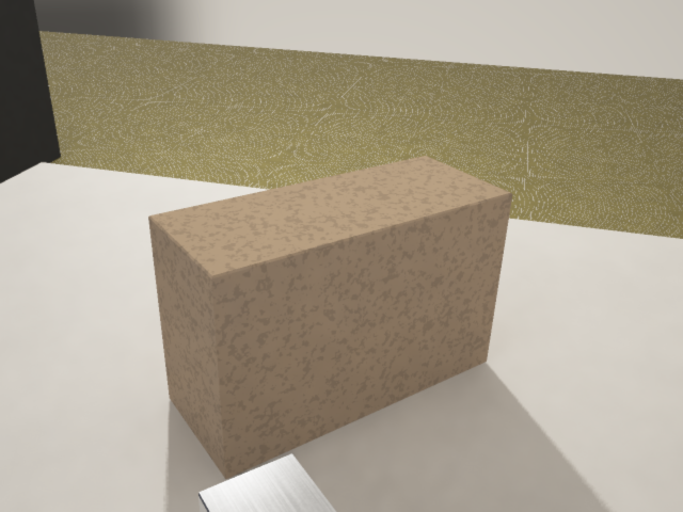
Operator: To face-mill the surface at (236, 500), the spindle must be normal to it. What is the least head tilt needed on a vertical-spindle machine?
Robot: 0°
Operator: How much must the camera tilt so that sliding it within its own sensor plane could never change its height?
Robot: 62°
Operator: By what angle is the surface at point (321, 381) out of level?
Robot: 90°
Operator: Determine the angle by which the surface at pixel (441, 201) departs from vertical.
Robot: 90°
